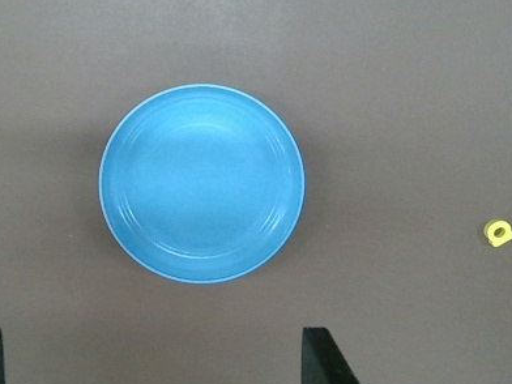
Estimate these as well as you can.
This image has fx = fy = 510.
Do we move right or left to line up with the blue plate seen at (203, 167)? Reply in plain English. The side of the gripper that the blue plate seen at (203, 167) is on is the right.
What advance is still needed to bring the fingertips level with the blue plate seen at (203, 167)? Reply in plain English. Measured along the approach axis, the fingertips are short of the blue plate seen at (203, 167) by 345 mm.
